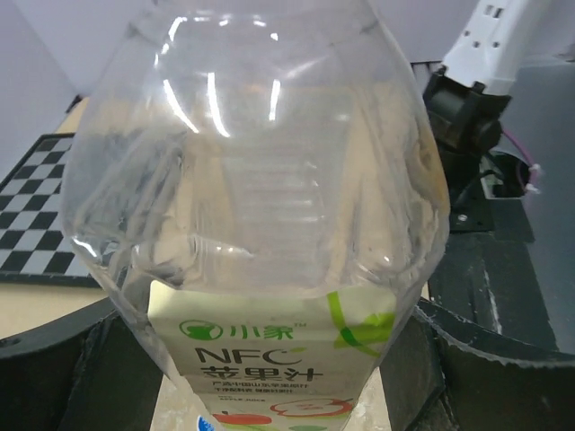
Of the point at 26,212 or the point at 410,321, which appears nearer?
the point at 410,321

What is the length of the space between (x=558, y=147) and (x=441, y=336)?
540 mm

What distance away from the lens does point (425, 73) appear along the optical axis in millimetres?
648

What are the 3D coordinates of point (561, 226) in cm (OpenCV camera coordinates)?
(31.8, 1.0, 40.9)

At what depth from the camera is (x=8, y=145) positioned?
65.2 centimetres

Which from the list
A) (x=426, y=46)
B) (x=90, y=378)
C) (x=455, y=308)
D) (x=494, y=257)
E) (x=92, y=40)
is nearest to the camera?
(x=90, y=378)

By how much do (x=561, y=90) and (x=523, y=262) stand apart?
35.1 centimetres

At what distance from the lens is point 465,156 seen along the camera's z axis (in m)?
0.405

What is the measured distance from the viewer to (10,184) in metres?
0.595

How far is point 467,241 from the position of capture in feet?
1.369

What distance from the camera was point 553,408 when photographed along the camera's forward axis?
49 millimetres

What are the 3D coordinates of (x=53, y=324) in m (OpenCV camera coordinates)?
(-0.060, 0.026, 0.086)

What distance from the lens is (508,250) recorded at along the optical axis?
0.401 m

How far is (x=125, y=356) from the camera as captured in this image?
97 mm

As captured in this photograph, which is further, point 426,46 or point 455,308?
point 426,46

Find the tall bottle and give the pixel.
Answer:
(261, 179)

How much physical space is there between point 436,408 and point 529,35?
0.385 m

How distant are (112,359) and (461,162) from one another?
0.417 m

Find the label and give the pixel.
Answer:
[269,347]
